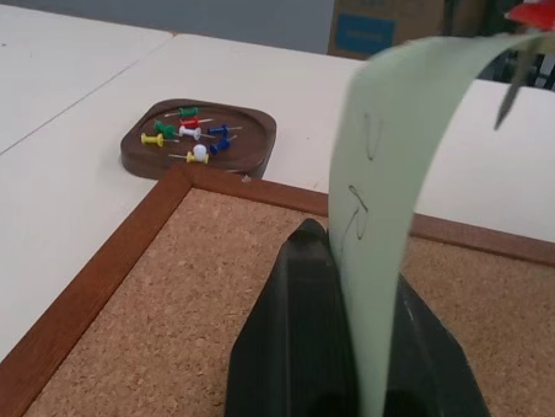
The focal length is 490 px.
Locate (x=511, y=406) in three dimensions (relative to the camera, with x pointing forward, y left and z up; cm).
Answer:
(16.3, -8.0, -6.8)

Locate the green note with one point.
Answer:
[384,223]

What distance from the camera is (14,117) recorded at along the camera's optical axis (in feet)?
1.100

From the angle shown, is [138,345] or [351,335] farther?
[138,345]

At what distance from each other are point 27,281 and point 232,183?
0.107 m

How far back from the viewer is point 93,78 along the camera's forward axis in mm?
402

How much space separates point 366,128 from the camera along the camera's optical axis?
7.9 cm

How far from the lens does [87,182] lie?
0.916ft

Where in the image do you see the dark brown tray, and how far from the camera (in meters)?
(256, 135), 0.320 meters

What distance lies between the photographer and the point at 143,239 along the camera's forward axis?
21.6cm

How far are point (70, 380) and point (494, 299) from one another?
168 millimetres

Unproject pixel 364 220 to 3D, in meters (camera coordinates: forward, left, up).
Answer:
(0.072, -0.013, -0.002)

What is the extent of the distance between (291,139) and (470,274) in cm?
16.3

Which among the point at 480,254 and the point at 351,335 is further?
the point at 480,254

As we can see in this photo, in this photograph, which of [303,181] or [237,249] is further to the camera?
[303,181]

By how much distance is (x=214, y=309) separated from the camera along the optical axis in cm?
18.9

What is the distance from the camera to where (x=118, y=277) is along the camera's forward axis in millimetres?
196

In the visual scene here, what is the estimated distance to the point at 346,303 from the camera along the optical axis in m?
0.070

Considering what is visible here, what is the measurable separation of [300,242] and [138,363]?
10.7cm
